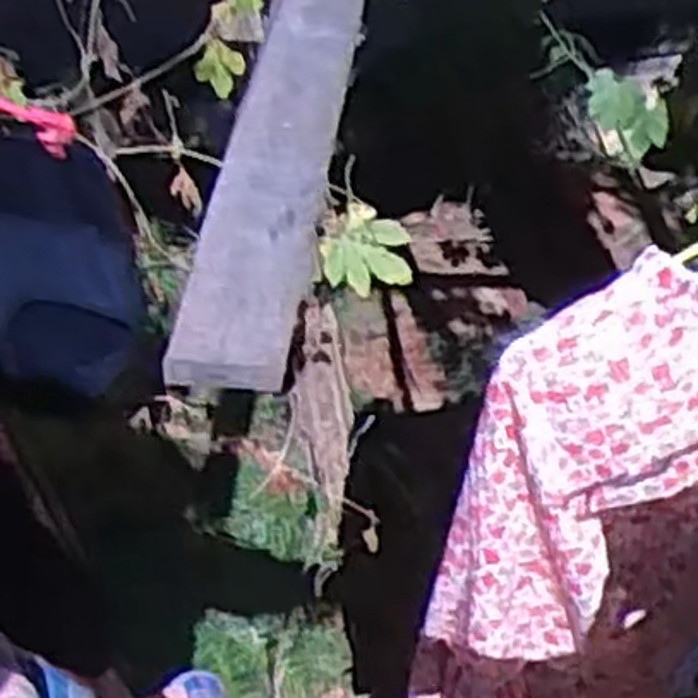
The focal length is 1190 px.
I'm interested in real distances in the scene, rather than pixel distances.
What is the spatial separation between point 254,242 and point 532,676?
2.020 feet

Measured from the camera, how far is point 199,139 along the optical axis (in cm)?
98.1

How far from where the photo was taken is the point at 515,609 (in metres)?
0.954

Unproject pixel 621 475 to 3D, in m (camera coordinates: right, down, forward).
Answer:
(0.190, 0.088, 0.827)

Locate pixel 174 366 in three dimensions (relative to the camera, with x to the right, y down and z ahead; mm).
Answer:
(-77, 8, 528)

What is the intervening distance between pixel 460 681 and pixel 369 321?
1540 mm

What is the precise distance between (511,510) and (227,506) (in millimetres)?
751

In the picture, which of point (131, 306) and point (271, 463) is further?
point (271, 463)

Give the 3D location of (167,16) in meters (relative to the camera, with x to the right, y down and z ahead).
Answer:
(-0.139, -0.254, 0.912)

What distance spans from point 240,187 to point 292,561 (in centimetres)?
104.1

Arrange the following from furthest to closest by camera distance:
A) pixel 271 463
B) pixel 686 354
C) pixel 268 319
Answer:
pixel 271 463 → pixel 686 354 → pixel 268 319

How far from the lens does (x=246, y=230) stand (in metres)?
0.576

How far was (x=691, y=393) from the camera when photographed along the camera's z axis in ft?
2.547

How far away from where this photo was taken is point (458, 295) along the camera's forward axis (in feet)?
8.830

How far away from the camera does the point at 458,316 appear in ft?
8.380

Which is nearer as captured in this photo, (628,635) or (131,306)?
(131,306)

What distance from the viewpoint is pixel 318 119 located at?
644mm

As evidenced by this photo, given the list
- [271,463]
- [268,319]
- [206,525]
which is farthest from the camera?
[271,463]

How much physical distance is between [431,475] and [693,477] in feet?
2.982

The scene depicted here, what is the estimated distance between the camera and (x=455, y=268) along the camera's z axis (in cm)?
283.1

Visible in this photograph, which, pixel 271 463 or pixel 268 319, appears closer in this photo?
pixel 268 319

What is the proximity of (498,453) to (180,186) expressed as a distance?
401 mm

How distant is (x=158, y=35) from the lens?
93.3 cm
